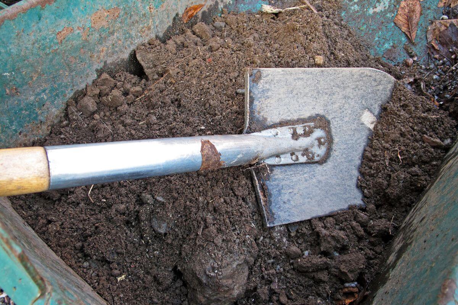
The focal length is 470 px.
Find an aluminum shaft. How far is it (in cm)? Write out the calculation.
Pixel: (178, 155)
Endpoints: (49, 169), (326, 141)
Apparent size = sqrt((326 - 49)**2 + (169 - 141)**2) = 278 px
True size ~ 31.5 cm
Depth = focal length * true size / apparent size = 470 * 31.5 / 278 = 53.3 cm
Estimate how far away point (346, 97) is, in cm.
67.8
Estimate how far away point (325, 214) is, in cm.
63.0
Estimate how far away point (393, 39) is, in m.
0.789
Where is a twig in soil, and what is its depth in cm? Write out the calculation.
Pixel: (152, 86)
Endpoints: (135, 100), (168, 72)
Apparent size = sqrt((168 - 135)**2 + (100 - 72)**2) = 43 px
True size ~ 6.2 cm
Depth = focal length * true size / apparent size = 470 * 6.2 / 43 = 67.8 cm
